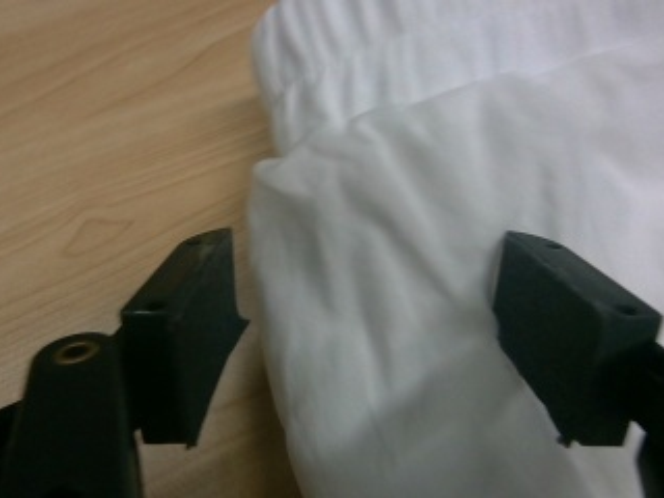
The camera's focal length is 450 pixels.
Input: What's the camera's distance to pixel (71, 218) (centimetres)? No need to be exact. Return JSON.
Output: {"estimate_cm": 14}
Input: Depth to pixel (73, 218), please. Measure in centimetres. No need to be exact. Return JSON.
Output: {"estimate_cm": 14}
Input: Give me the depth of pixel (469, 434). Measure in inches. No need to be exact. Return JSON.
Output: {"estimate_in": 3}
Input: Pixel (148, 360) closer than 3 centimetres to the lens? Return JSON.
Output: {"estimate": false}
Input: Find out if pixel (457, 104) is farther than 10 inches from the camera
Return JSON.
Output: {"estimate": false}
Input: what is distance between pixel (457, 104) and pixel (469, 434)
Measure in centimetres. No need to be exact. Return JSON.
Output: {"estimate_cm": 9}
